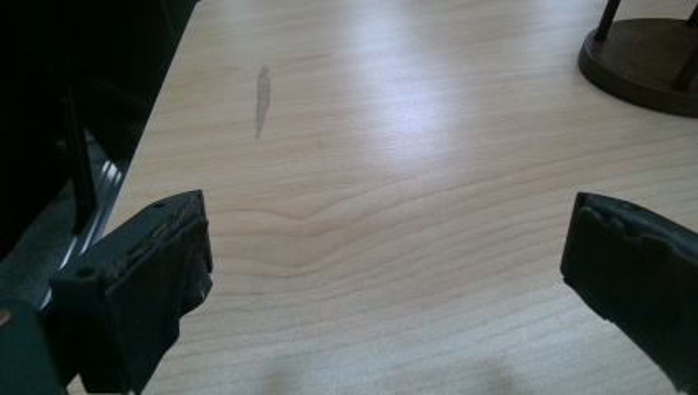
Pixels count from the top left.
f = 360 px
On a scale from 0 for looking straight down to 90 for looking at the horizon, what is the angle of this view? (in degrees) 44
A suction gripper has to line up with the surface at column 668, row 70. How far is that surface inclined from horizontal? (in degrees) 0
